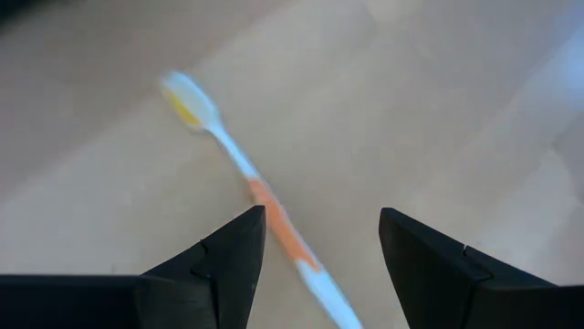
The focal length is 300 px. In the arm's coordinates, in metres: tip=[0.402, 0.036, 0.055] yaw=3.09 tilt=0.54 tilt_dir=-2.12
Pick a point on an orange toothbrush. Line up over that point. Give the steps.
Orange toothbrush: at (275, 219)
Where the gripper would land: (285, 213)
Gap right in the image ≈ -0.005 m
Gap up in the image ≈ -0.003 m
Image right, in the arm's axes = (cos(yaw), sin(yaw)) = (cos(3.09), sin(3.09)) = (-0.999, 0.052)
Image up, in the arm's axes = (-sin(yaw), cos(yaw)) = (-0.052, -0.999)
Move = gap right * image right + gap up * image up = -0.005 * (-0.999, 0.052) + (-0.003) * (-0.052, -0.999) = (0.005, 0.003) m
Target = tip + move = (0.402, 0.036) + (0.005, 0.003) = (0.407, 0.039) m
Distance to move = sqrt(0.005^2 + 0.003^2) = 0.006 m
Lined up already (within 0.02 m)? 0.006 < 0.02, so yes
